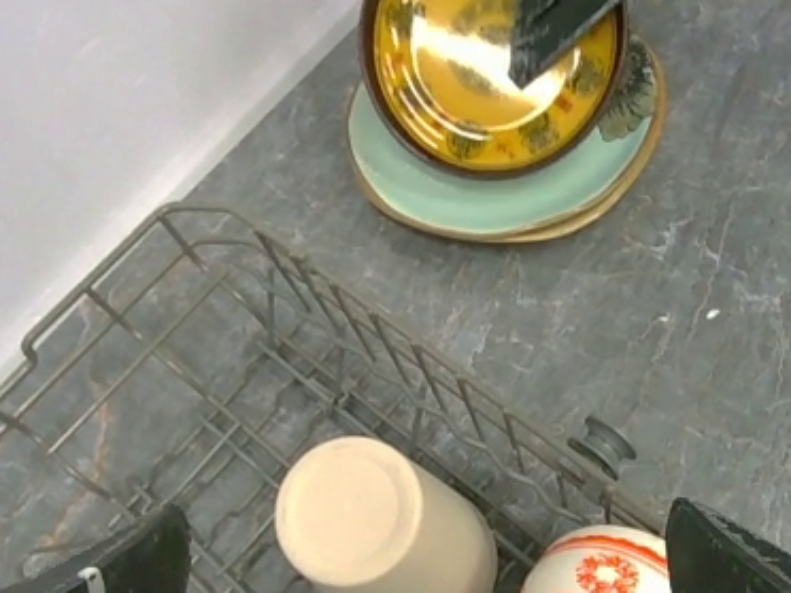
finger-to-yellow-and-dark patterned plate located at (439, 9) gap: 43 cm.
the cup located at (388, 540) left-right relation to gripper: Left.
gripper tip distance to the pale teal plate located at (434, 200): 39 cm.
